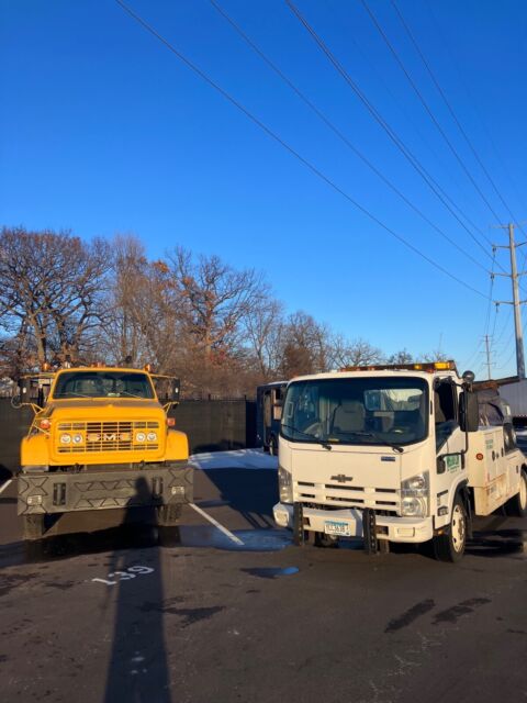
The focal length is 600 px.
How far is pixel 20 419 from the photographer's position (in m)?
17.5

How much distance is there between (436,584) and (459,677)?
228 centimetres

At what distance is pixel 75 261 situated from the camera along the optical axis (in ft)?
121

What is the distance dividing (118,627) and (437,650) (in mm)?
2744

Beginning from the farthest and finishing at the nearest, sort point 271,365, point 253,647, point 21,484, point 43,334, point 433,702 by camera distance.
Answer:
point 271,365, point 43,334, point 21,484, point 253,647, point 433,702

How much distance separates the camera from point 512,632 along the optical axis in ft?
16.8

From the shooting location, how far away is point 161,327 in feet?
128

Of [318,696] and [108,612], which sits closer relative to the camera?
[318,696]

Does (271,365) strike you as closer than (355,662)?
No

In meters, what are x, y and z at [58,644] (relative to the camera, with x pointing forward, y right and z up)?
(4.98, -1.71, -2.44)

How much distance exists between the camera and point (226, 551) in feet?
27.3

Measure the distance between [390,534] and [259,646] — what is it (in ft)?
7.54

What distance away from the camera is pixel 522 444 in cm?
2520

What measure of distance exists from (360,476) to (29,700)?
4054mm

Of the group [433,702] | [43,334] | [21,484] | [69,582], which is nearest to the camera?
[433,702]

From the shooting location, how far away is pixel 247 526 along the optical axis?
400 inches

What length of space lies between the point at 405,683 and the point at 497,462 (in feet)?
18.7

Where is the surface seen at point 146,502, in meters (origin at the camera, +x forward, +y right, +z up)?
(8.95, -1.75, -2.26)

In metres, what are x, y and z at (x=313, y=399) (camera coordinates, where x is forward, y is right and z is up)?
(7.79, 0.65, -0.62)

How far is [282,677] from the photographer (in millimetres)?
4297

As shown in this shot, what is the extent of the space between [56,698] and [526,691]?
10.5 feet

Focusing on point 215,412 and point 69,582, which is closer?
point 69,582

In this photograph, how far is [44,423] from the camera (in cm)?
893
